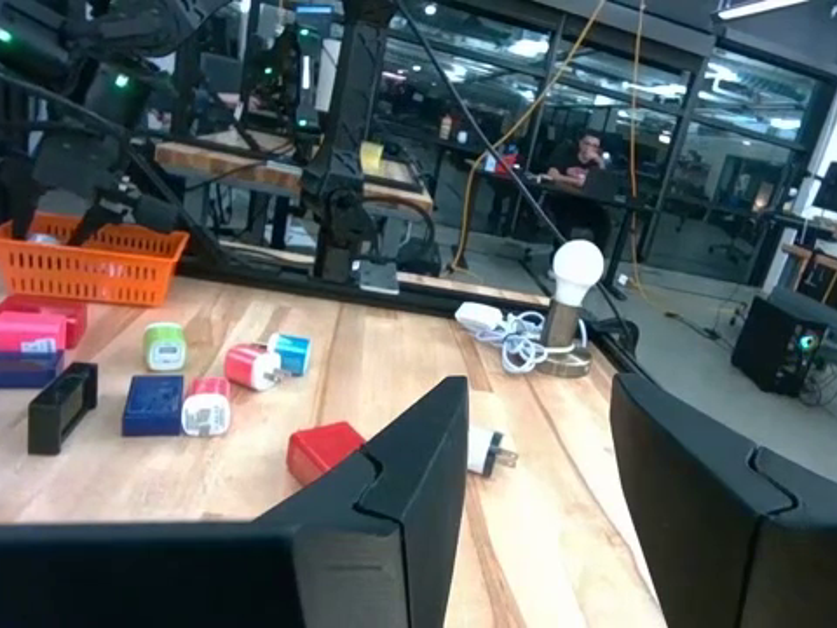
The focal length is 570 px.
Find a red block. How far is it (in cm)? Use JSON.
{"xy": [321, 445], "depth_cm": 38.4}
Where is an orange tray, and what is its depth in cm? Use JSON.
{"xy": [112, 271], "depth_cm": 55.8}
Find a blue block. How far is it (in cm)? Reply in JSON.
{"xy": [156, 398], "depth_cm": 40.5}
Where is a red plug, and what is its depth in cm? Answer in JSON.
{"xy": [74, 314], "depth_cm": 48.6}
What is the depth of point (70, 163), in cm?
49.5
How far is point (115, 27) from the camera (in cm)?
50.0
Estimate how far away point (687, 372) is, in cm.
310.3
